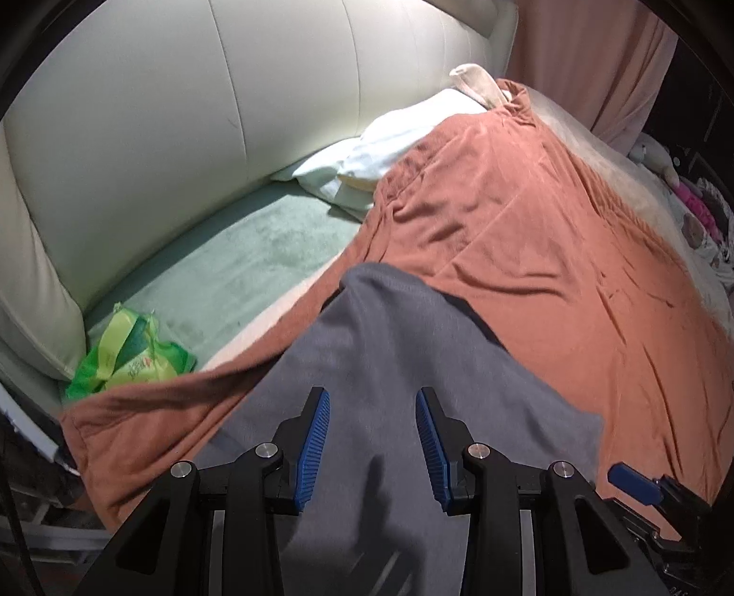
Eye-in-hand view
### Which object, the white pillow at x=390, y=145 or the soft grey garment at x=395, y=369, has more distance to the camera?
Between the white pillow at x=390, y=145 and the soft grey garment at x=395, y=369, the one lying at greater depth is the white pillow.

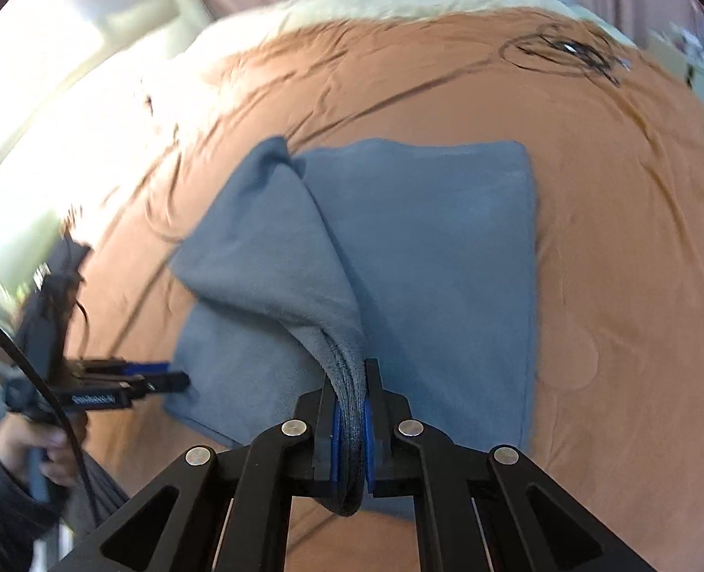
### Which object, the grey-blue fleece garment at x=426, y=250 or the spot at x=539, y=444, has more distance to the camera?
Between the grey-blue fleece garment at x=426, y=250 and the spot at x=539, y=444, the one lying at greater depth is the grey-blue fleece garment at x=426, y=250.

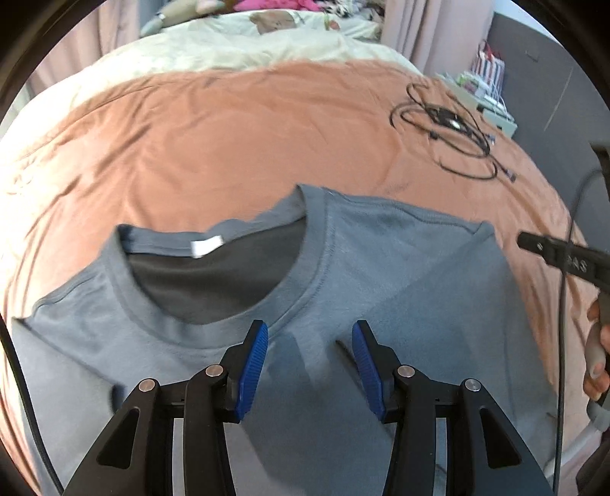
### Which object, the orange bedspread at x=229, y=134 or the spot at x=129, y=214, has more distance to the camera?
Between the orange bedspread at x=229, y=134 and the spot at x=129, y=214, the one lying at greater depth is the orange bedspread at x=229, y=134.

